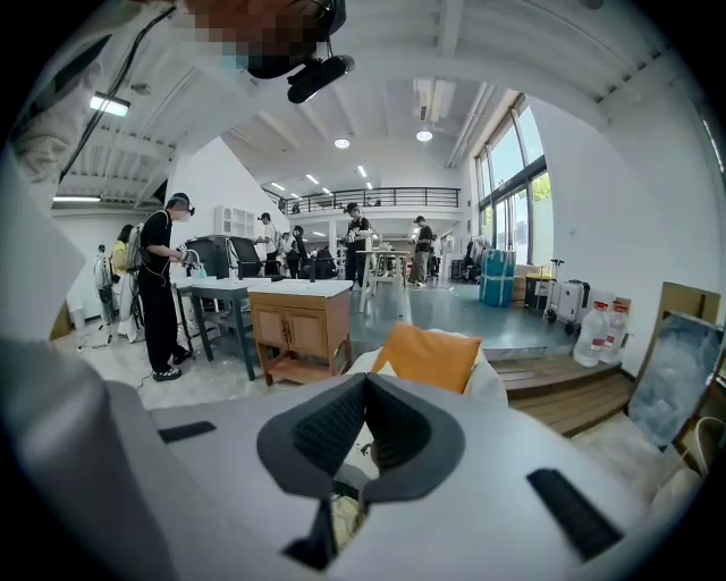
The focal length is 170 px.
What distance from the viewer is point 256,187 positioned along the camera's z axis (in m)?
3.94

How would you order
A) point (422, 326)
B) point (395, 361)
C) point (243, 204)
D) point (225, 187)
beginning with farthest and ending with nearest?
point (243, 204)
point (225, 187)
point (422, 326)
point (395, 361)

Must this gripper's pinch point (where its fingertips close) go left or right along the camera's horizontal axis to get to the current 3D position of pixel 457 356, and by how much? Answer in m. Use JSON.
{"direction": "right", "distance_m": 0.432}

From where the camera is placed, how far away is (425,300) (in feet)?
9.71

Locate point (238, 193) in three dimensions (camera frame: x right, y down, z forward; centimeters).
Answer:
(-318.0, -240.2, 332.8)

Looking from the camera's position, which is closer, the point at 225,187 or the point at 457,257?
the point at 225,187

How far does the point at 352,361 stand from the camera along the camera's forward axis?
137.4 cm

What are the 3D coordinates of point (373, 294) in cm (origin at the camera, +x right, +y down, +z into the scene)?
(12.4, 7.8, 316.5)

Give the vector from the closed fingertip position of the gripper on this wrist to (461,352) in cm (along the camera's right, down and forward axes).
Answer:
(45.1, 24.1, 62.1)

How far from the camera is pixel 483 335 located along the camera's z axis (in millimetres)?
1445

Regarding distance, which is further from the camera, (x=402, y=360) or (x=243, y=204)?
(x=243, y=204)

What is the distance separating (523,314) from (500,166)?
443.0cm

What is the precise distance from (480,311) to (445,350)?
1931 mm

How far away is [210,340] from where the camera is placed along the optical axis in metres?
1.42

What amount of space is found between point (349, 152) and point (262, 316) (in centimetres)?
712.6

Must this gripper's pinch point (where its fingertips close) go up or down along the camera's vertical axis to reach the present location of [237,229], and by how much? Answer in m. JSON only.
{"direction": "up", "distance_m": 1.495}

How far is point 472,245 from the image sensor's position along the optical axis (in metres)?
4.95

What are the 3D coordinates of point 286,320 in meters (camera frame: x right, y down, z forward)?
(-0.487, 0.183, 0.970)

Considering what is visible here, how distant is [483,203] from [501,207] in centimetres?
98.6

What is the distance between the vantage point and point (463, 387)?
652 mm

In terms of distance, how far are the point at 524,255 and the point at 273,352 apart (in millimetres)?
4993

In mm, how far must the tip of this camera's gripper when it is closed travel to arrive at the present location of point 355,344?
1305

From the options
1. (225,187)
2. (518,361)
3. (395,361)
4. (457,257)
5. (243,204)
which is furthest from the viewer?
(457,257)

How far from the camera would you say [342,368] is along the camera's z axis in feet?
3.93

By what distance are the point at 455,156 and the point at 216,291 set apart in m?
7.88

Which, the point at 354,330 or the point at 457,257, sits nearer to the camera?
the point at 354,330

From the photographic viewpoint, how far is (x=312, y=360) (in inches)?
52.73
